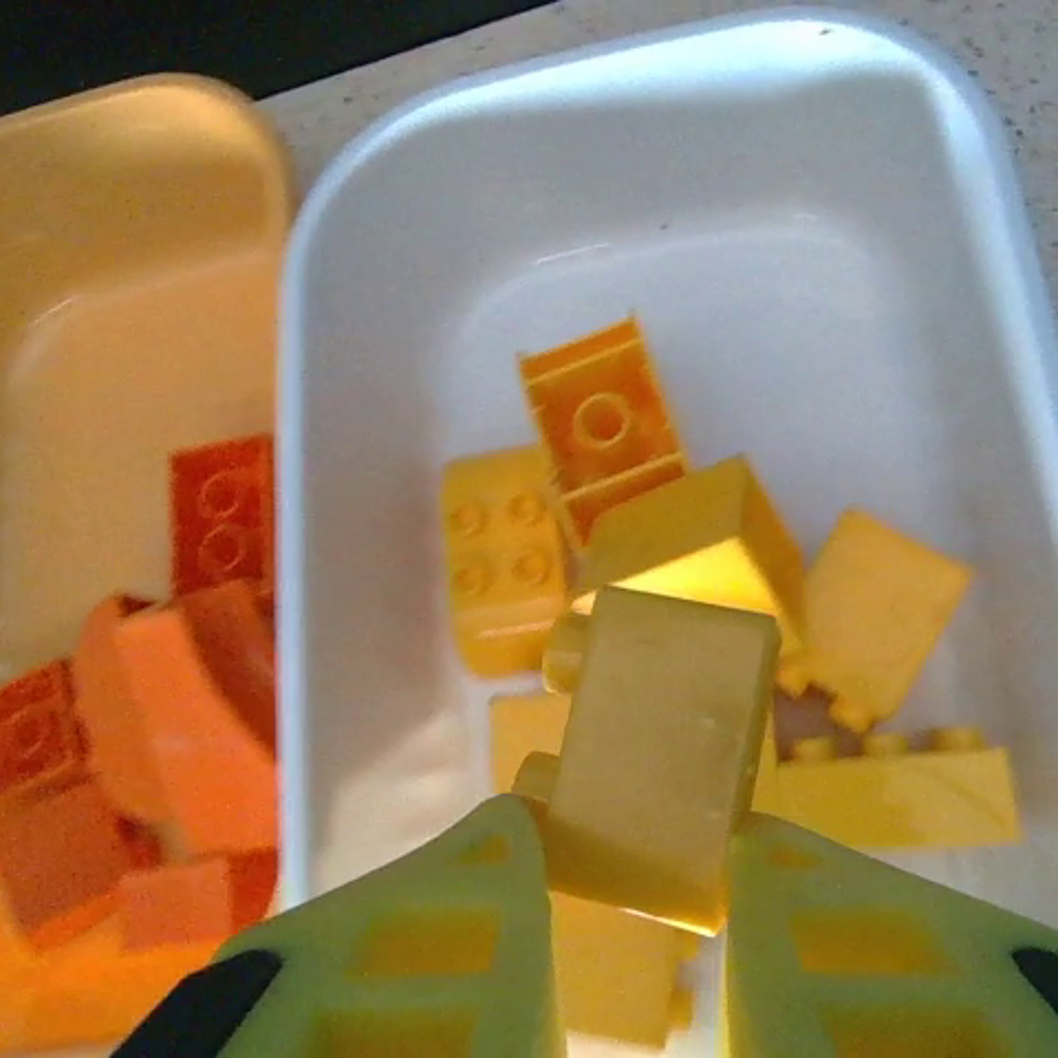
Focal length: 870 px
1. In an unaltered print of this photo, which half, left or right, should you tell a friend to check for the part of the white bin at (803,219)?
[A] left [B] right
[B]
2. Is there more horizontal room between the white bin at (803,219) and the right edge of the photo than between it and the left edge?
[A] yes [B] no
[B]
